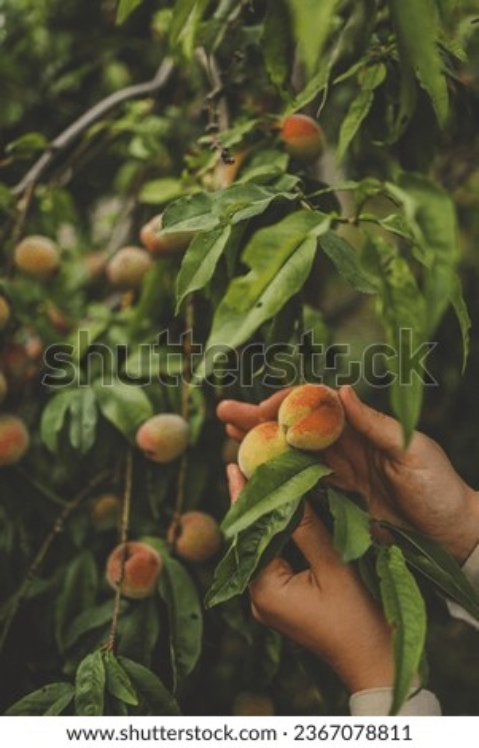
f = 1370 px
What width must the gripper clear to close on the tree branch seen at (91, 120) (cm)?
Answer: 1.6
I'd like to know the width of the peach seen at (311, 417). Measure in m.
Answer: 0.052
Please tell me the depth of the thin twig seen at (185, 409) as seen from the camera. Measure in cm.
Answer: 141.1
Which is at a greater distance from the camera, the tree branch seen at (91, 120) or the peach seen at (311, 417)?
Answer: tree branch
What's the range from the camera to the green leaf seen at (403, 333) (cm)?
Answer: 86.9
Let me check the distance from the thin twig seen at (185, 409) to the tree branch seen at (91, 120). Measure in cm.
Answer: 43.2
